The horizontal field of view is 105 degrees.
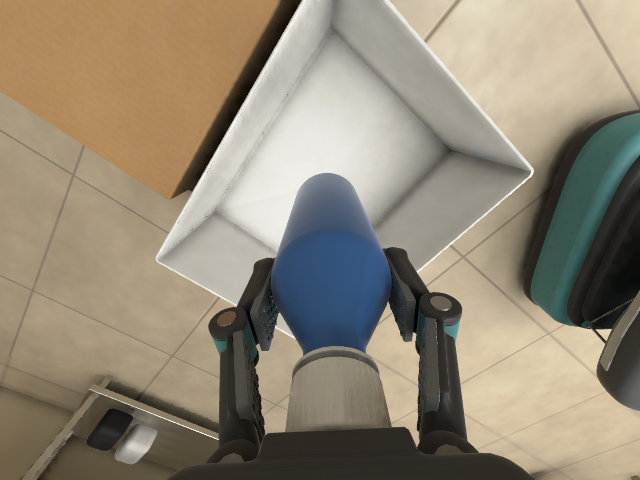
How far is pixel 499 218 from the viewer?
2.189 feet

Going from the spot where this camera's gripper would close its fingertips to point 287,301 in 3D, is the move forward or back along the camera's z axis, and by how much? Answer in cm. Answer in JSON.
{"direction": "back", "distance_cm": 3.3}

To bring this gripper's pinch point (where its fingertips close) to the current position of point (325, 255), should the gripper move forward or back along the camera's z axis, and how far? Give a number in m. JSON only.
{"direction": "back", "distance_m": 0.033}

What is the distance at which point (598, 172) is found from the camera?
49.8cm

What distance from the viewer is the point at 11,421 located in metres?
0.987

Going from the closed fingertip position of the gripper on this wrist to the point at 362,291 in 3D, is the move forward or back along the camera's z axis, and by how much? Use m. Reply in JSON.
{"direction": "back", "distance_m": 0.039}

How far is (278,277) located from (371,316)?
0.141ft

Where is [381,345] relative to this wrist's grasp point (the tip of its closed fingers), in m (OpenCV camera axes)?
(0.216, 0.358, 0.759)

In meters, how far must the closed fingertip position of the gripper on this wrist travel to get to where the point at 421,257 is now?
0.361

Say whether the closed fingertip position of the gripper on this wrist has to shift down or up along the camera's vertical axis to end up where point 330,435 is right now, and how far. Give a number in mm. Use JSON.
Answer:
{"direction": "down", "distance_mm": 18}

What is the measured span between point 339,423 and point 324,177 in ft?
0.580

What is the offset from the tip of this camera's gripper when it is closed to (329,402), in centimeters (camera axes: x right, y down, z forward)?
(-0.4, 1.6, -7.5)

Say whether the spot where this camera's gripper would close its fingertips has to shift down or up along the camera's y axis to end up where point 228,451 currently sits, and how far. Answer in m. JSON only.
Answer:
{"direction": "down", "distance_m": 0.027}

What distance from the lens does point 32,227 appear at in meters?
0.698

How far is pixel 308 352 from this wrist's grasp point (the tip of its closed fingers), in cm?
5.7

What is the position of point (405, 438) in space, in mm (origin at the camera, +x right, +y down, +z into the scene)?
(18, 41, 51)

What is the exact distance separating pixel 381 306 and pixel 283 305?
1.62 inches

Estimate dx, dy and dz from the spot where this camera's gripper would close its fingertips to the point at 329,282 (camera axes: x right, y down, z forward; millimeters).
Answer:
(-2, -7, -40)

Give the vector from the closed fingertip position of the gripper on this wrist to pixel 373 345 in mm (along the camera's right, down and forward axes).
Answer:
(187, 358, 759)

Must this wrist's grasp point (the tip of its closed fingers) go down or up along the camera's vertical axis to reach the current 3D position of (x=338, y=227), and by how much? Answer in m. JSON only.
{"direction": "up", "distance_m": 0.029}
